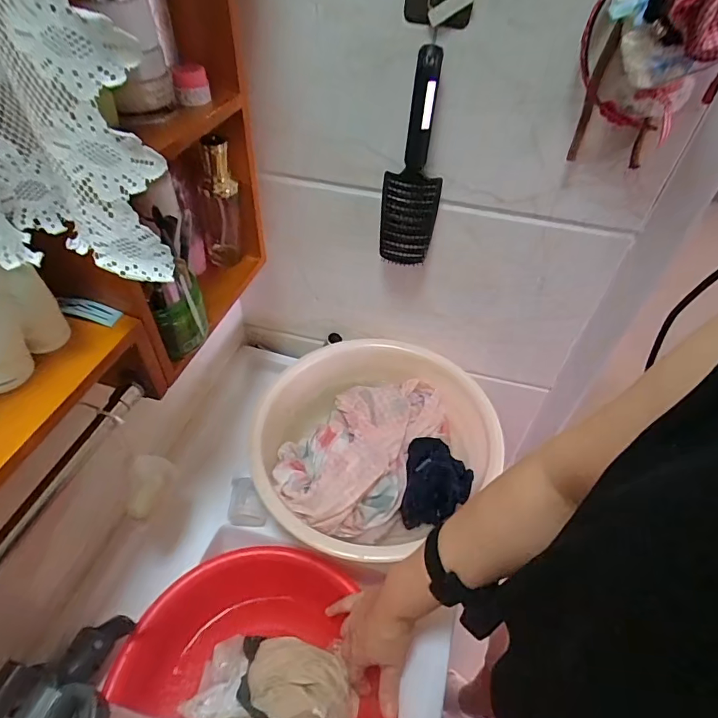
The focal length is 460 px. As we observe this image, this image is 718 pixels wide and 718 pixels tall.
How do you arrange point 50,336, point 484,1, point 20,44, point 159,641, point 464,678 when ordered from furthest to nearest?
point 464,678 > point 159,641 > point 484,1 > point 50,336 > point 20,44

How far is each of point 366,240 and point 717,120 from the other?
0.419 m

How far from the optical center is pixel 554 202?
56.8cm

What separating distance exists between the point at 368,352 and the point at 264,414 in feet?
0.666

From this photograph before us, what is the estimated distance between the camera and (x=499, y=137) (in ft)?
1.735

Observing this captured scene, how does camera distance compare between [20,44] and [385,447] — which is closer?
[20,44]

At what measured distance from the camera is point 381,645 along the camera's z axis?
19.61 inches

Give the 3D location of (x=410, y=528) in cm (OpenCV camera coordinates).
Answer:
(7.2, 23.6, 63.8)

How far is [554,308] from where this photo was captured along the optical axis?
2.179ft

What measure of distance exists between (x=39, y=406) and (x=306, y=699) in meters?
0.480

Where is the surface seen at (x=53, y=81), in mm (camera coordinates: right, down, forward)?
(-158, -144, 236)

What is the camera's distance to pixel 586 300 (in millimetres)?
636

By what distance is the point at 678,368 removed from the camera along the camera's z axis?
30.8 cm

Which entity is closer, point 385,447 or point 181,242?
point 181,242

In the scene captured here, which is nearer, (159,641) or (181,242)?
(181,242)

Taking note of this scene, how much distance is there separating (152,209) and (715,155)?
57.1 centimetres

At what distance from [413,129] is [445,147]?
0.046m

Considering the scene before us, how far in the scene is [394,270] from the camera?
2.321 ft

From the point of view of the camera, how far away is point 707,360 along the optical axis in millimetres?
296

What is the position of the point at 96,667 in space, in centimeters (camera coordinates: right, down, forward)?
(-29.3, 34.3, 50.9)

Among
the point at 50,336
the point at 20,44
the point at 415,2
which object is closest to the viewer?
the point at 20,44

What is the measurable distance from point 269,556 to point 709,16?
71.6cm

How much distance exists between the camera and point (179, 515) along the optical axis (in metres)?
0.670
